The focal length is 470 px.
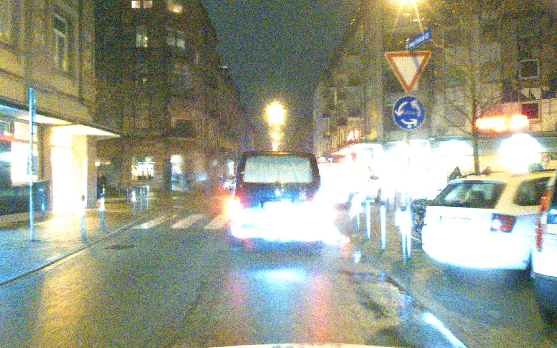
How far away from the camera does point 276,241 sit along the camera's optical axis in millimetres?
8664

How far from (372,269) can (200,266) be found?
2896mm

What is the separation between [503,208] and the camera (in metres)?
6.13

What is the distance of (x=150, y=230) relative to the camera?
12058 millimetres

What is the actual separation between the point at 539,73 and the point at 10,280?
33845 mm

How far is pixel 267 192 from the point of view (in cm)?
868

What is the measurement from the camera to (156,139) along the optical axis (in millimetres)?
41742

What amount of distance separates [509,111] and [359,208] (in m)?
24.7

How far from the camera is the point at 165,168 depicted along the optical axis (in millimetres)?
41828

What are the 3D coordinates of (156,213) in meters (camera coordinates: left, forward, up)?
(4.69, 17.39, -1.48)

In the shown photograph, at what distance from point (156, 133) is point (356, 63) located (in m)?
35.7

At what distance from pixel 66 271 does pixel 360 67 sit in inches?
231

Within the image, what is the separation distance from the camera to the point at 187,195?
36.3 meters

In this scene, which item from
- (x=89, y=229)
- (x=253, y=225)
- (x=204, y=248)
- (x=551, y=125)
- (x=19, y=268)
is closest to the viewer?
(x=19, y=268)

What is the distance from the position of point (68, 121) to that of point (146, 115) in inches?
1080

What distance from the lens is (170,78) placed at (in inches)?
1658

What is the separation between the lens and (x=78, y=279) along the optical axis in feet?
22.1

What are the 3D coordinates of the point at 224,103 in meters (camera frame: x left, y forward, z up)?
(9.23, 73.45, 10.07)

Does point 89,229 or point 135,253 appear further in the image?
point 89,229

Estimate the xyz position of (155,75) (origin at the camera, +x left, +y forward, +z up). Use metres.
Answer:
(11.37, 41.84, 8.12)

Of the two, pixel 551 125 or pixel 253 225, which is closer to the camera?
pixel 253 225

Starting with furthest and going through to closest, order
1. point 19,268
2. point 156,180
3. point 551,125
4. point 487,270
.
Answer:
point 156,180 > point 551,125 > point 19,268 > point 487,270
